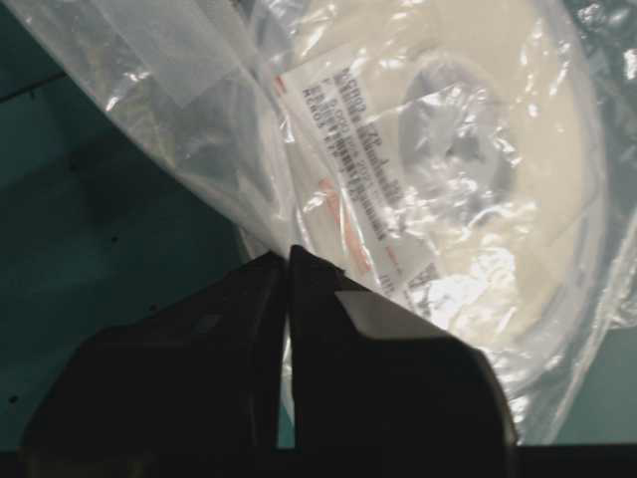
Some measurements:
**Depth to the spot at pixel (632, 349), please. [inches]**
The camera is 11.3 inches from the spot at pixel (632, 349).

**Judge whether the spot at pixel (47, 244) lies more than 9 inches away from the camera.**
no

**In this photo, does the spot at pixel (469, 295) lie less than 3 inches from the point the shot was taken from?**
no

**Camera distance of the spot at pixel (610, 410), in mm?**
Depth: 273 millimeters.

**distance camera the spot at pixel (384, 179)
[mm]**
Maybe 182 millimeters.

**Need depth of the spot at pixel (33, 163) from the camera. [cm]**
The camera is 13.9 centimeters from the spot at pixel (33, 163).

